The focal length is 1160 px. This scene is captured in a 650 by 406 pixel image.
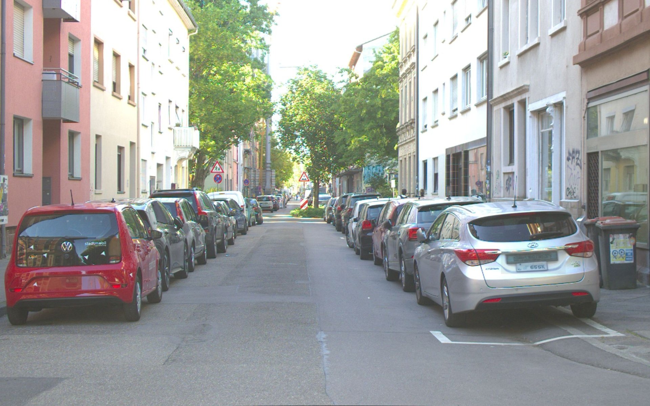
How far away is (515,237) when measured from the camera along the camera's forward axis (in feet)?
43.7

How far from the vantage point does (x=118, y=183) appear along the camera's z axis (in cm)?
3912

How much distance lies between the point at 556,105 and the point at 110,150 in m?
17.4

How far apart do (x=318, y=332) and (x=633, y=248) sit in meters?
6.43

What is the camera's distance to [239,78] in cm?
7657

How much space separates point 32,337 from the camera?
1281 centimetres

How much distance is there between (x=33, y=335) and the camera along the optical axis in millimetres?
13084

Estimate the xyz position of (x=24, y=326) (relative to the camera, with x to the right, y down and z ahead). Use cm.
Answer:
(-366, 156, 1423)

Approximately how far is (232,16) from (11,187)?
178 ft

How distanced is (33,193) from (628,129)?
1388 centimetres

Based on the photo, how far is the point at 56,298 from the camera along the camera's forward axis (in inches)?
548

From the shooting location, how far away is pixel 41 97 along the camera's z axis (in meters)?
28.0

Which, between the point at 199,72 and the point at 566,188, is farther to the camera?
the point at 199,72

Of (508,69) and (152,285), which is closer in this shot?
(152,285)

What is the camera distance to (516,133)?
31.0 meters

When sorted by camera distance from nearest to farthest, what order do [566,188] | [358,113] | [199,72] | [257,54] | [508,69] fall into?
[566,188] < [508,69] < [199,72] < [257,54] < [358,113]

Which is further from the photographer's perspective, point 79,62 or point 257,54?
point 257,54

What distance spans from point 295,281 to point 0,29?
884cm

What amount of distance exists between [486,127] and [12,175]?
649 inches

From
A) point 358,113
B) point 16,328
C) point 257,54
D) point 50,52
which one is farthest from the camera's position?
point 358,113

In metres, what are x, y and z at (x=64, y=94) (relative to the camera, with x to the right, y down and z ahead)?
(-6.51, -2.61, 29.24)

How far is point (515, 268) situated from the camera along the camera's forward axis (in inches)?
520

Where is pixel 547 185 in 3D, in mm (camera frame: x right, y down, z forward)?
(5269, -313, 27237)
